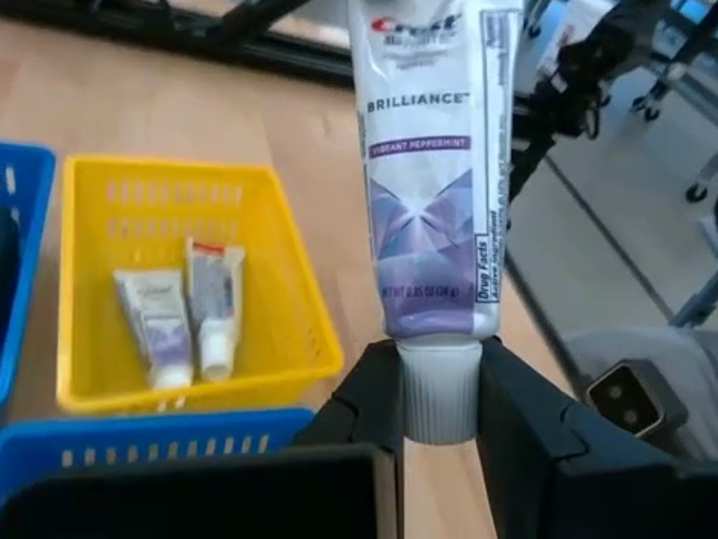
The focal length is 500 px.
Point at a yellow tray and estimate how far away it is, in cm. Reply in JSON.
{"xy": [138, 202], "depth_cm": 28.8}
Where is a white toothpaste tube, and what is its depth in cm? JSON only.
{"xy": [149, 288], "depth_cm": 27.2}
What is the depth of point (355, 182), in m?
0.442
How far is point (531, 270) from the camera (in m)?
1.961
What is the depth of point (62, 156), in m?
0.336
